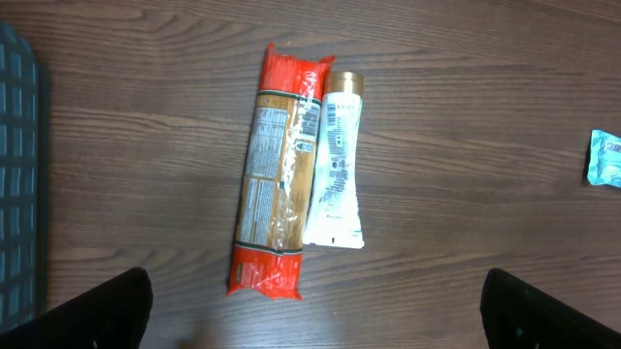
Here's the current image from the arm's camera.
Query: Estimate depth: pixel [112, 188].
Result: around 36.6 cm
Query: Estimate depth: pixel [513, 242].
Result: around 46.3 cm
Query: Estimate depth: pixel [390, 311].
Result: around 43.0 cm
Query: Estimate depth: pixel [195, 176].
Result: around 38.2 cm
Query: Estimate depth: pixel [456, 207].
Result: around 44.6 cm
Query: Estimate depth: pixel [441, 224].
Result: around 44.2 cm
